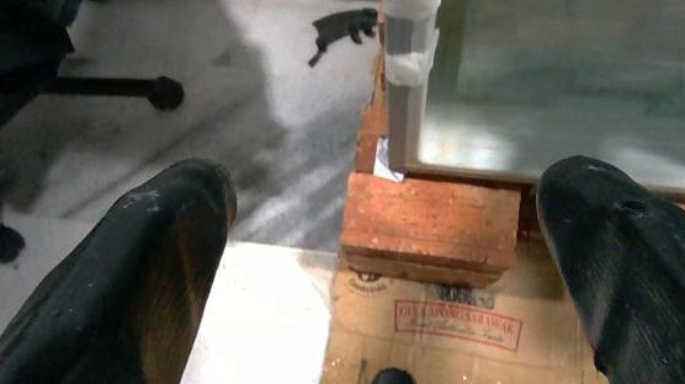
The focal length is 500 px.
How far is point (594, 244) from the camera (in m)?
0.080
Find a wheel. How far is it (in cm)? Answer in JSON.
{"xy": [165, 97], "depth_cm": 85.7}
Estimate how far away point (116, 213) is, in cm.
7.1
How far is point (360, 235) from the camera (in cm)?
58.2
